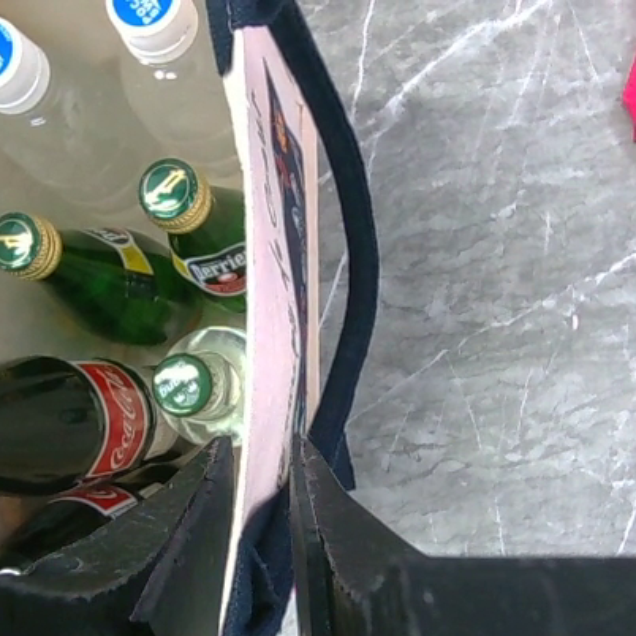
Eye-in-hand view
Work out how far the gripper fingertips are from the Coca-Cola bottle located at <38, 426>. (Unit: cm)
12.8
